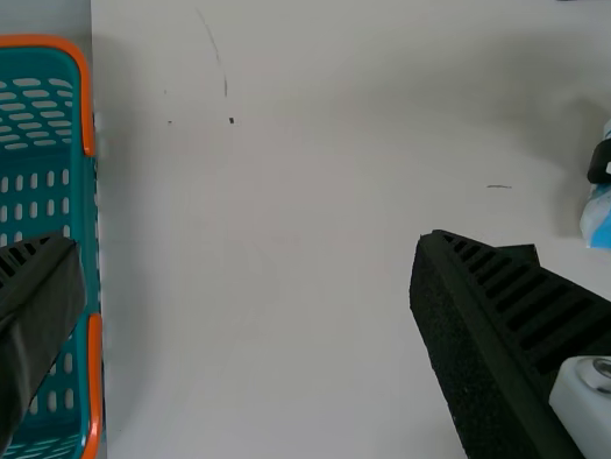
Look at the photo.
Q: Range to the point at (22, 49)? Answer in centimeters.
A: 37.4 centimeters.
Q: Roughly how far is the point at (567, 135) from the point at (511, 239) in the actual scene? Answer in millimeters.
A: 123 millimeters.
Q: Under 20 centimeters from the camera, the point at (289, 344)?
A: Nope.
